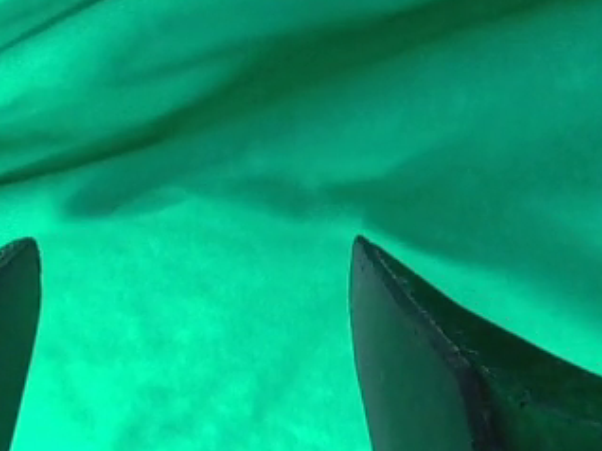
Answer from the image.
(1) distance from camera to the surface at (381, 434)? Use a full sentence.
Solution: The camera depth at the surface at (381, 434) is 12.3 cm.
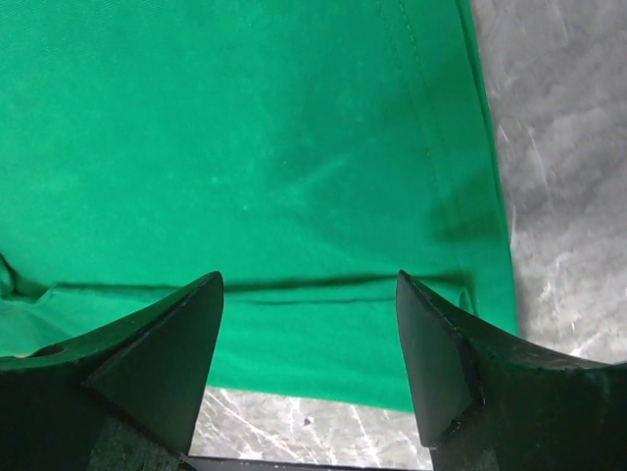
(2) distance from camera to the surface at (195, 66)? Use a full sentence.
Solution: The camera depth at the surface at (195, 66) is 14.7 cm.
